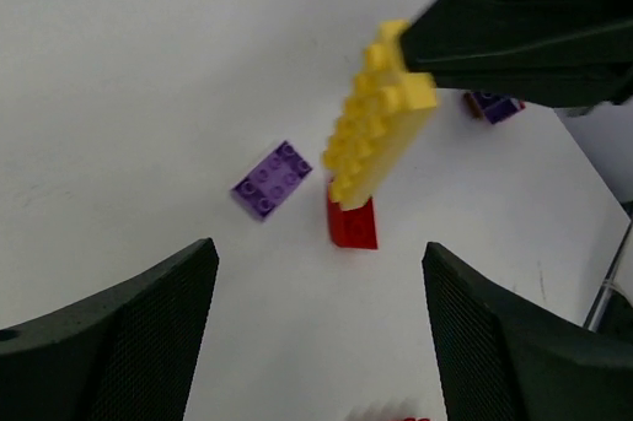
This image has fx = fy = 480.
### Using the usual image convention with the origin at the top-left corner, which has a smaller row index: the small purple brick near 279,173 or the yellow lego near 391,102? Return JSON.
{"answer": "the yellow lego"}

### Counting the yellow lego near 391,102 and the small purple brick near 279,173, how many lie further left in the image than the small purple brick near 279,173: none or one? Return JSON.
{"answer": "none"}

### Would the small purple brick near 279,173 need a longer hook than the yellow lego near 391,102 to pull it in to the camera? Return JSON.
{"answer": "yes"}

### Between the yellow lego near 391,102 and the small purple brick near 279,173, which would max() with key set to pixel x return, the small purple brick near 279,173 or the yellow lego near 391,102? Return JSON.
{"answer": "the yellow lego"}

